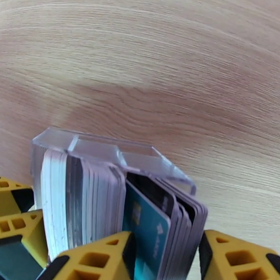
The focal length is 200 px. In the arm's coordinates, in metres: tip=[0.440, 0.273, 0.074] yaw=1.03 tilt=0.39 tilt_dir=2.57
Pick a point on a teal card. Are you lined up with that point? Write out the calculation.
Teal card: at (146, 228)
Where the gripper would land: (169, 239)
Gap right in the image ≈ -0.011 m
Gap up in the image ≈ 0.010 m
Image right, in the arm's axes = (cos(yaw), sin(yaw)) = (cos(1.03), sin(1.03)) = (0.515, 0.857)
Image up, in the arm's axes = (-sin(yaw), cos(yaw)) = (-0.857, 0.515)
Move = gap right × image right + gap up × image up = -0.011 × (0.515, 0.857) + 0.010 × (-0.857, 0.515) = (-0.014, -0.004) m
Goal = tip + move = (0.440, 0.273) + (-0.014, -0.004) = (0.426, 0.269) m
Distance to move = √((-0.014)² + (-0.004)²) = 0.015 m
Lined up (within 0.02 m)? 0.015 < 0.02, so yes
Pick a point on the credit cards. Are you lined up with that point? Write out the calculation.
Credit cards: at (87, 200)
Where the gripper would land: (169, 239)
Gap right in the image ≈ -0.038 m
Gap up in the image ≈ 0.022 m
Image right, in the arm's axes = (cos(yaw), sin(yaw)) = (cos(1.03), sin(1.03)) = (0.515, 0.857)
Image up, in the arm's axes = (-sin(yaw), cos(yaw)) = (-0.857, 0.515)
Move = gap right × image right + gap up × image up = -0.038 × (0.515, 0.857) + 0.022 × (-0.857, 0.515) = (-0.038, -0.021) m
Goal = tip + move = (0.440, 0.273) + (-0.038, -0.021) = (0.402, 0.252) m
Distance to move = √((-0.038)² + (-0.021)²) = 0.043 m
Lined up (within 0.02 m)? 0.043 ≥ 0.02, so no
